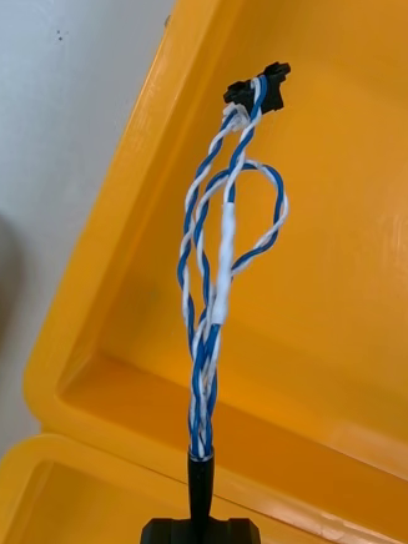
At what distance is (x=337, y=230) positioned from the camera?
277mm

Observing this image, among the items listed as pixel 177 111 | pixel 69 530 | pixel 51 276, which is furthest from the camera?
pixel 69 530

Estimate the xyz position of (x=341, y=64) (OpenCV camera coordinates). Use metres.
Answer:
(0.072, -0.109, 0.263)

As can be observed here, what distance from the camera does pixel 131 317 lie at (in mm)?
285

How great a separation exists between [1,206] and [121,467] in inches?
6.18

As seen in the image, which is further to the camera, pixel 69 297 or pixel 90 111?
pixel 90 111

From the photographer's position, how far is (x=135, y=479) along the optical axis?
0.233 metres

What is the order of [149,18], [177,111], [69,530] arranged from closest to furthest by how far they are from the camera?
1. [177,111]
2. [149,18]
3. [69,530]

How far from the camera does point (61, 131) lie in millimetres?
272

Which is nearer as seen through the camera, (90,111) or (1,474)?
(1,474)

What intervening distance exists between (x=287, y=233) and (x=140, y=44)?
12.8 cm

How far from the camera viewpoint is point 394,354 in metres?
0.290

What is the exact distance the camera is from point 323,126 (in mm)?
268

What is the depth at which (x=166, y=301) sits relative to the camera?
284 millimetres

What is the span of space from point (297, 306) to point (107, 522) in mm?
184

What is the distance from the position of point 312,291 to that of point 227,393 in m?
0.079

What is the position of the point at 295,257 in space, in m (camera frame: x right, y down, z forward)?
(0.051, -0.008, 0.280)

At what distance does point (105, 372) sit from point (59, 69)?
0.165 m

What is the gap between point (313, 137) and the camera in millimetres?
269

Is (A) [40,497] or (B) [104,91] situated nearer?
(B) [104,91]

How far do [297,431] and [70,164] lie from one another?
20.6 centimetres

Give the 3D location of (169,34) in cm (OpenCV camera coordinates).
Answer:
(-1.4, -9.6, 20.2)

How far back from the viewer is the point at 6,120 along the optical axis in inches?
10.62
